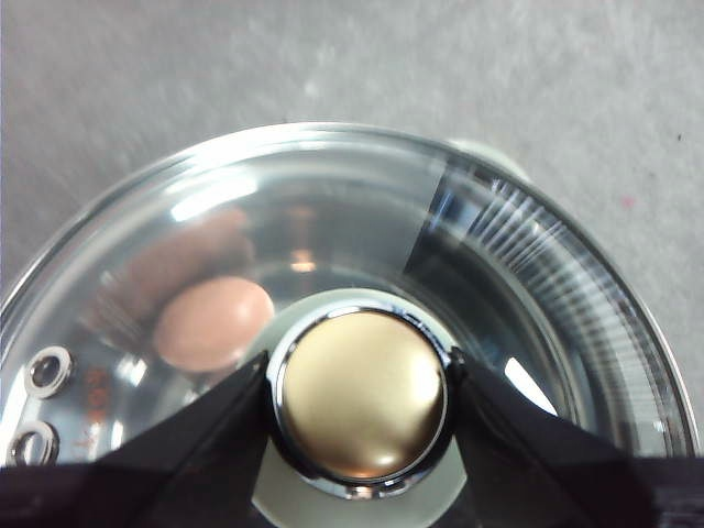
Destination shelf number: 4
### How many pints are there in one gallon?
Eight pints.

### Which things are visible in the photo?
The photo shows a transparent lid with a shiny round knob, a brownish-pink egg-shaped object, dark gripper fingers and a plain speckled surface.

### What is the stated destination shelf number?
The stated destination shelf number is 4.

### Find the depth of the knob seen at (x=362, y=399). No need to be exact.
105 mm

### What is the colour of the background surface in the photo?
The background surface is grey.

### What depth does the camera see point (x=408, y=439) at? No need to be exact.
103 mm

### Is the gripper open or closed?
Closed around the knob.

